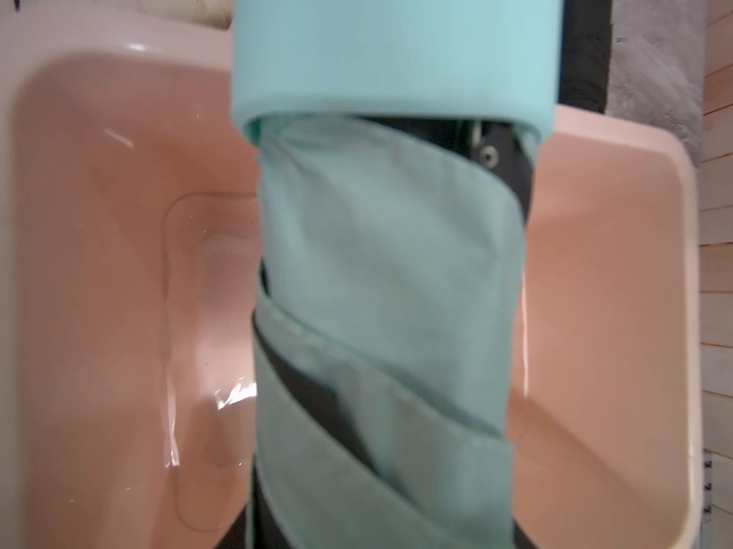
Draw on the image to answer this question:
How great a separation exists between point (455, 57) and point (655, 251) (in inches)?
8.80

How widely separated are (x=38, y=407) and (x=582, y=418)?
31.8 cm

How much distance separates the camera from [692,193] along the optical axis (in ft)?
0.600

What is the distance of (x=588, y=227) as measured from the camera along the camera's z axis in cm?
22.8

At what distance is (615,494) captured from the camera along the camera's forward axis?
8.15 inches

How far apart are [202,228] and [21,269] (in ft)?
0.403

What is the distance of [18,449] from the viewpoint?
0.089 meters

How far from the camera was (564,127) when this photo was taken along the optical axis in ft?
0.502

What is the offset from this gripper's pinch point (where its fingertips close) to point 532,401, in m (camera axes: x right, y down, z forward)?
(0.154, 0.059, 0.188)

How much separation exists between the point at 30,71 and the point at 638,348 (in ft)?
1.036

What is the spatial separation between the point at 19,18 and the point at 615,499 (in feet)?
1.165

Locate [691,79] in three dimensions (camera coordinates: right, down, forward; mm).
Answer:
(447, -252, 423)

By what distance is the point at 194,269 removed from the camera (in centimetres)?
20.7

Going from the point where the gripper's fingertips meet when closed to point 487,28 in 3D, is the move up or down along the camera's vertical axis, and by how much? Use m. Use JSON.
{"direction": "up", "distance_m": 0.090}

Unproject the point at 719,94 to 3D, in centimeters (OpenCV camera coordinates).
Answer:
(49.0, -23.5, 42.4)

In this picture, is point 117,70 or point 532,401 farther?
point 532,401

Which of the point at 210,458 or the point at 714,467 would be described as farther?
the point at 714,467

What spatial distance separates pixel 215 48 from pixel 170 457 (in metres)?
0.217

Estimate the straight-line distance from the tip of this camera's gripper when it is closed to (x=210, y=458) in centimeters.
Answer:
16.7

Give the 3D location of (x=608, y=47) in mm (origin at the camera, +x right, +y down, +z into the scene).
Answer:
(246, -216, 313)

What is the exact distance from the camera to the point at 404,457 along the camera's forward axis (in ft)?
0.201

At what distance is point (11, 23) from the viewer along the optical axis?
0.268 ft

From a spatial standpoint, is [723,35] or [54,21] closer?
[54,21]

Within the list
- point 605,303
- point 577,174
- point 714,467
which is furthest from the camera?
point 714,467

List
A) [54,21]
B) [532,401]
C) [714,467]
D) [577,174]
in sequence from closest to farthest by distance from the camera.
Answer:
1. [54,21]
2. [577,174]
3. [532,401]
4. [714,467]

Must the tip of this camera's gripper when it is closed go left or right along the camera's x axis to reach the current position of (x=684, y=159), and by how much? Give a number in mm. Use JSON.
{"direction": "right", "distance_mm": 184}

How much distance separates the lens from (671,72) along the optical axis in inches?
15.95
